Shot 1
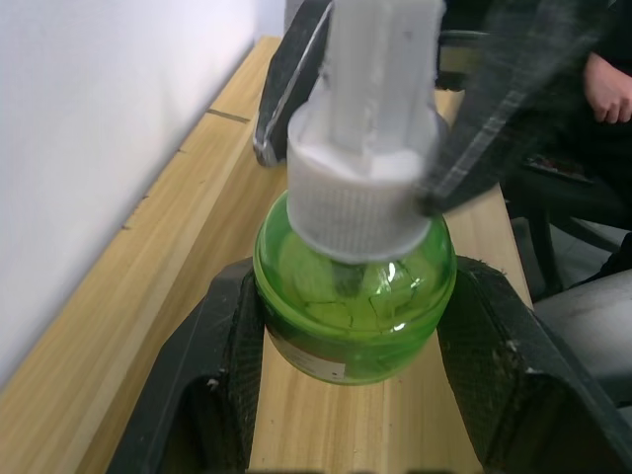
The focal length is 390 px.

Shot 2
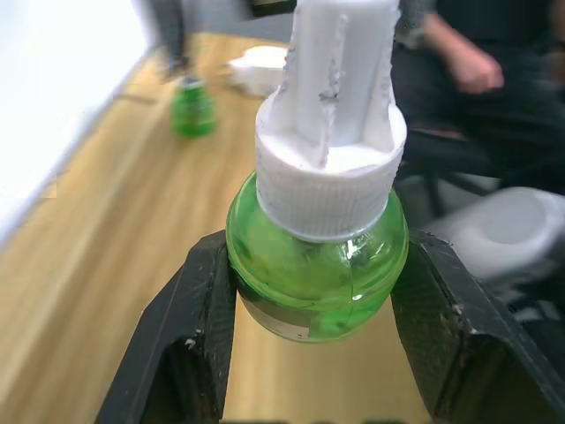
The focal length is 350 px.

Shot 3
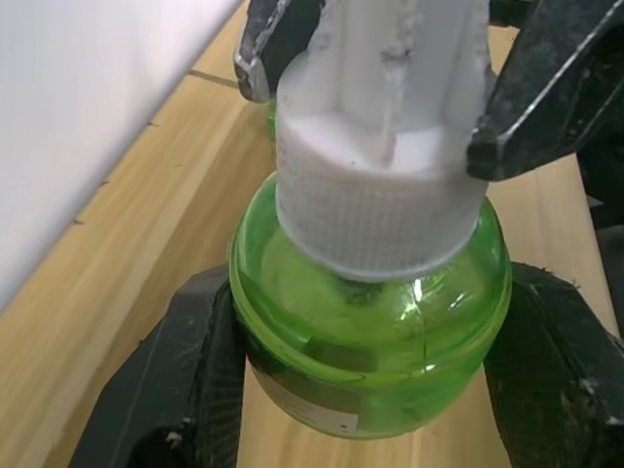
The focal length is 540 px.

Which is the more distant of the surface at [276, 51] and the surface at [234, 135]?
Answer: The surface at [234, 135] is further away.
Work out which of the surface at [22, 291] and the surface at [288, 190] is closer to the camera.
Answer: The surface at [288, 190] is nearer.
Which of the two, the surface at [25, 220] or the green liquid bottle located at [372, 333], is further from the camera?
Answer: The surface at [25, 220] is the farther one.
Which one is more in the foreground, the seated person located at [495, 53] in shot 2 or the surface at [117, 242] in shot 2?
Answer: The surface at [117, 242] in shot 2.
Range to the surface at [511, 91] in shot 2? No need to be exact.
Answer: It's roughly 83 centimeters from the lens.
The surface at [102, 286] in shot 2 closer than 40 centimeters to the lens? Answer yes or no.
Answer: Yes
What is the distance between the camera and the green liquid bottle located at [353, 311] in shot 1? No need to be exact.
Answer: Its depth is about 7 centimeters.
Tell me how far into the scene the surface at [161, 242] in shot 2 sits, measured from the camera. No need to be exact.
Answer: About 26 centimeters.
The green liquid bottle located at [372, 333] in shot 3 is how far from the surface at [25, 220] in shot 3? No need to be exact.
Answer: Looks like 29 centimeters.
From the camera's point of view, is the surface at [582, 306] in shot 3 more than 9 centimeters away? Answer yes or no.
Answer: No
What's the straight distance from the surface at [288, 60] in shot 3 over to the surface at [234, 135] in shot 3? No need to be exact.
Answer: Estimated: 28 centimeters.
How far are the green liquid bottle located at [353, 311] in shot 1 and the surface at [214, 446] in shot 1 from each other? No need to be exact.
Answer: roughly 3 centimeters
